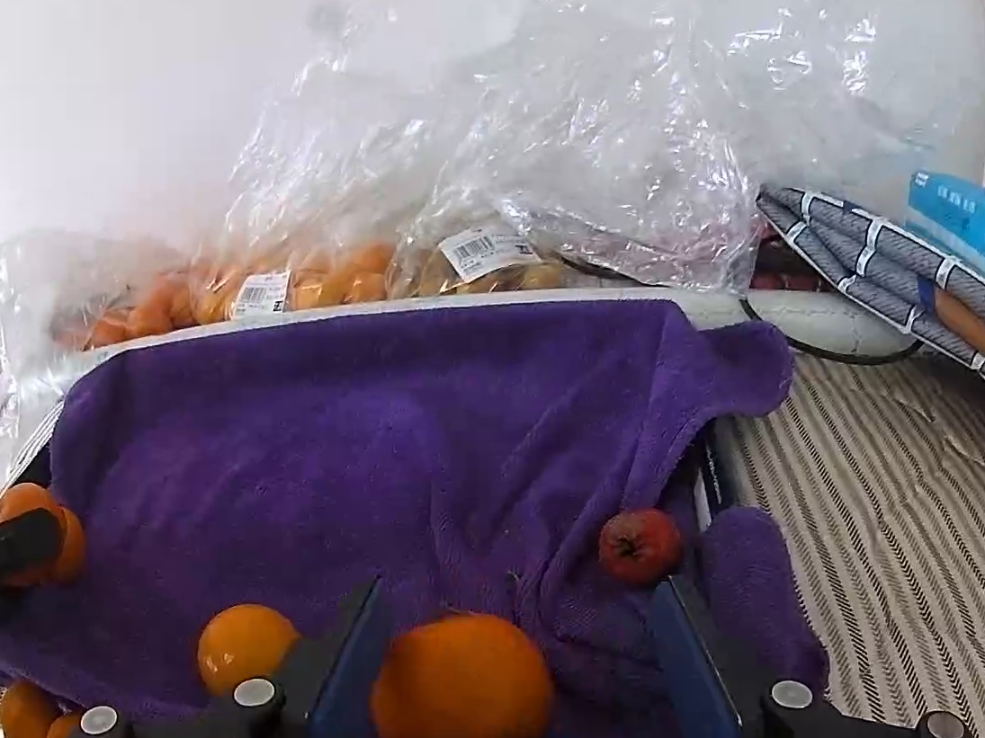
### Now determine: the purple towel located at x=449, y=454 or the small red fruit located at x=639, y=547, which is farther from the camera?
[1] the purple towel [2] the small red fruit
[1] the purple towel

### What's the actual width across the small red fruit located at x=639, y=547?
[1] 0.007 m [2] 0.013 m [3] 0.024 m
[3] 0.024 m

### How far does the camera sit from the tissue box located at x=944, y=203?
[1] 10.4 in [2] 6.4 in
[1] 10.4 in

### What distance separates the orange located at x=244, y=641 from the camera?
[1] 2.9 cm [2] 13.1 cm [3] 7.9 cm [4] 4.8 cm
[2] 13.1 cm

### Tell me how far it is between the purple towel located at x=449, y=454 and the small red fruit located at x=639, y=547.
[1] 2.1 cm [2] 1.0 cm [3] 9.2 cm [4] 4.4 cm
[3] 9.2 cm

